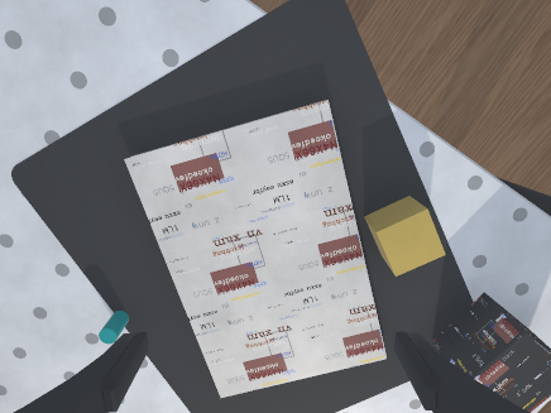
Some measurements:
The in-plane displacement between the gripper axis and the box located at (503, 354) amounts to 7.2 inches right and 5.1 inches down.
The book is at a depth of 13.1 inches.
The side-to-side move that centers the gripper on the book is 0.3 inches left.
Measured at the fingertips, my distance to the cube located at (405, 235) is 9.0 inches.
For a straight-on approach to the spot at (145, 390), shift the end effector 5.2 inches left and 8.6 inches down.
For the fingers to line up with the cap, the hand should shift 5.5 inches left.
Lining my fingers up with the spot at (331, 281) takes a sideways move of 2.0 inches right.
